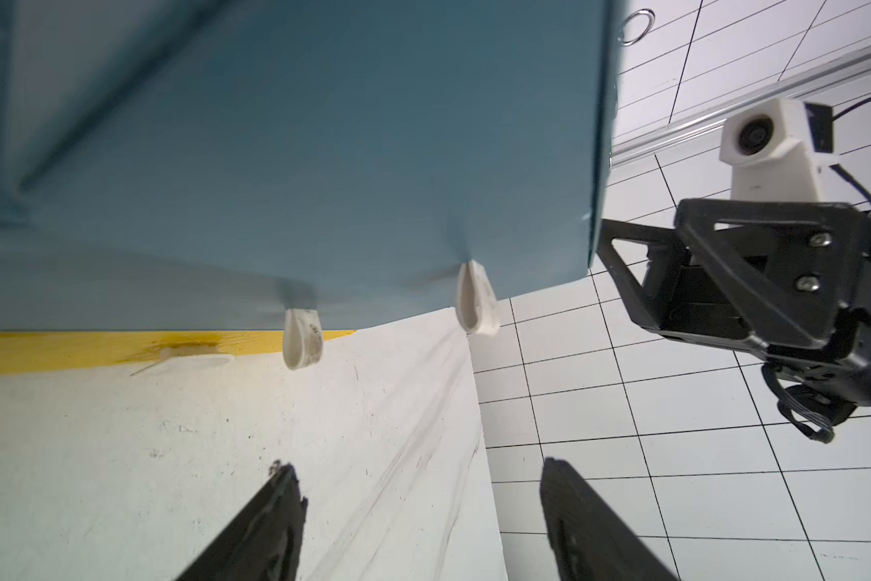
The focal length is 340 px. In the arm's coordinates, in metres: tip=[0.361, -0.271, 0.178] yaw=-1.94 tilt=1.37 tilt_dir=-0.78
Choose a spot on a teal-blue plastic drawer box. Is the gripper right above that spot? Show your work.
Teal-blue plastic drawer box: pixel (334, 161)
Spot straight below the gripper: (94, 507)
Gap right in the image ≈ -0.074 m, ignoring height (the point only appears right of the landing spot because of the viewpoint)
Gap up in the image ≈ 0.025 m
Image right, in the arm's axes = (cos(yaw), sin(yaw)) = (cos(-1.94), sin(-1.94)) = (-0.361, -0.933)
Image up, in the arm's axes = (-sin(yaw), cos(yaw)) = (0.933, -0.361)
Move = gap right × image right + gap up × image up = -0.074 × (-0.361, -0.933) + 0.025 × (0.933, -0.361) = (0.050, 0.060) m
New position = tip + move = (0.361, -0.271) + (0.050, 0.060) = (0.411, -0.211) m
Distance to move = √(0.050² + 0.060²) = 0.078 m
Lined up (within 0.02 m)? 0.078 ≥ 0.02, so no
